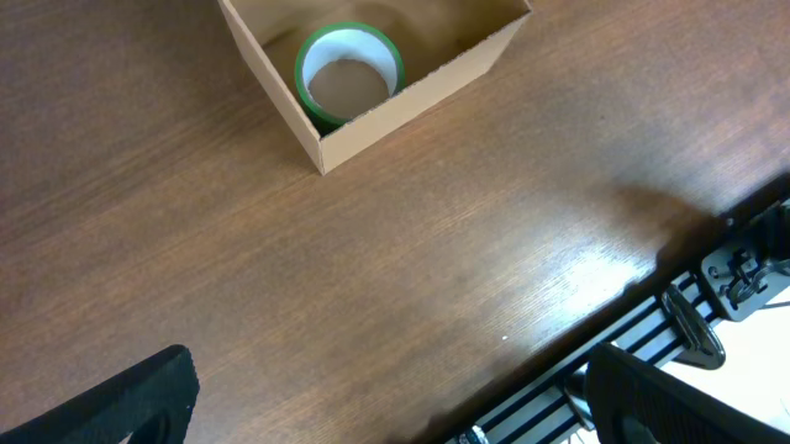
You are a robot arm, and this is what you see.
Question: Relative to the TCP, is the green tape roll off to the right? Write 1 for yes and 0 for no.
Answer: 0

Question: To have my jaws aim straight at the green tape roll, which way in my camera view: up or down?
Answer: up

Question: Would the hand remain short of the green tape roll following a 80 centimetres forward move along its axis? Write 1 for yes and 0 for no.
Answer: 0

